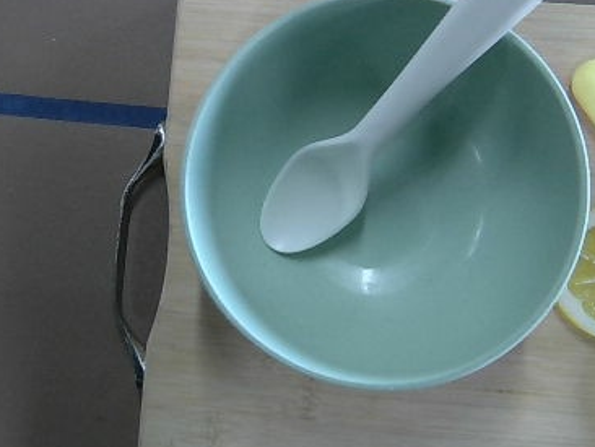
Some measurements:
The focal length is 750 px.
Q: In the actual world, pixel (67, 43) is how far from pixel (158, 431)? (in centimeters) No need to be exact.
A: about 18 centimeters
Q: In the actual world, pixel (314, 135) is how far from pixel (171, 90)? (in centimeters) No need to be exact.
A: about 7 centimeters
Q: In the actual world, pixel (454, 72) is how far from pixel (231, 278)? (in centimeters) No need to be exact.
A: about 11 centimeters
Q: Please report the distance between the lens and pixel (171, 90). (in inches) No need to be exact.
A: about 13 inches
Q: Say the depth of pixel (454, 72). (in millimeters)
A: about 255 millimeters
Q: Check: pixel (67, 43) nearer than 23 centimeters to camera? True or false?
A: false
